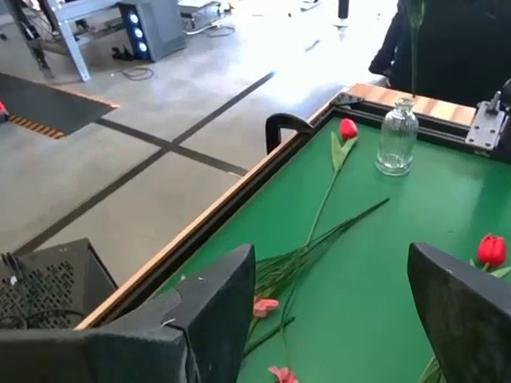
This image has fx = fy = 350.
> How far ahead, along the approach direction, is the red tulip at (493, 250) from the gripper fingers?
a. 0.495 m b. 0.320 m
b. 0.320 m
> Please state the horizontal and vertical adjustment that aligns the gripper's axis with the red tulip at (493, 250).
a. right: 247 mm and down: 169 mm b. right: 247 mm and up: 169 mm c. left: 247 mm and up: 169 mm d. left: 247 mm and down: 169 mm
a. right: 247 mm and down: 169 mm
